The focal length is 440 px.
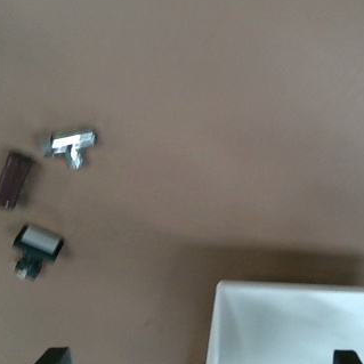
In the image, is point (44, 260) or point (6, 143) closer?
point (6, 143)

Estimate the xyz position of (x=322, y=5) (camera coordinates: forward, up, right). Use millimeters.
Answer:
(456, 184, 147)

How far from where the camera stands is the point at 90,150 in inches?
20.20

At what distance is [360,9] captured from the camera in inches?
17.97

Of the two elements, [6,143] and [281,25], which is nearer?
[281,25]

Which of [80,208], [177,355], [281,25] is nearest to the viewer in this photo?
[281,25]

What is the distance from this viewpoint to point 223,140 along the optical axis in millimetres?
508

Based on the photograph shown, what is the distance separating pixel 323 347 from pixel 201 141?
0.28 metres

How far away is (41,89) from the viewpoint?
1.610 ft

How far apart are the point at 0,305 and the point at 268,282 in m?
0.35

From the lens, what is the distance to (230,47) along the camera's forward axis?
47.2 centimetres

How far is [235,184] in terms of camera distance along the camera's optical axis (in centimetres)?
52.6

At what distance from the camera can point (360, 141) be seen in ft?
1.66

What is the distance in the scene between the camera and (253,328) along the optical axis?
49.4 cm

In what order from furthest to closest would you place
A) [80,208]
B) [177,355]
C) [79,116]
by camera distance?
[177,355] > [80,208] > [79,116]

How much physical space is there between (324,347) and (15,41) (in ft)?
1.58

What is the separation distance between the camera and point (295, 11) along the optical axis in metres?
0.46

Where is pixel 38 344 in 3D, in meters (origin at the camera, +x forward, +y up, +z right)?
(0.610, -0.220, -0.194)

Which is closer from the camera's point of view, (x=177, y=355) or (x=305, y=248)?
(x=305, y=248)

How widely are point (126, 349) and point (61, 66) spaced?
379mm

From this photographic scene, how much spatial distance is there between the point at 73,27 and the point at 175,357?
44.2 cm

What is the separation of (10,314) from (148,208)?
23.8 centimetres

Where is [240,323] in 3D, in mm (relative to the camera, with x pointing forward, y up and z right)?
(490, -161, 66)
